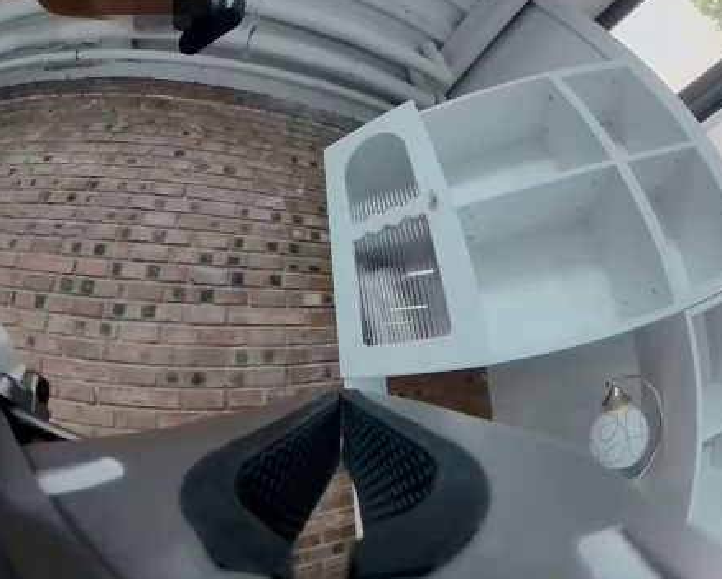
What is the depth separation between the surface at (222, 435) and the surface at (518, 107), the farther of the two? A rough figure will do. 49 cm
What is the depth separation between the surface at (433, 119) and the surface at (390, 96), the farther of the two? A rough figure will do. 49 cm
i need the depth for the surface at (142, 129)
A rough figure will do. 64 cm
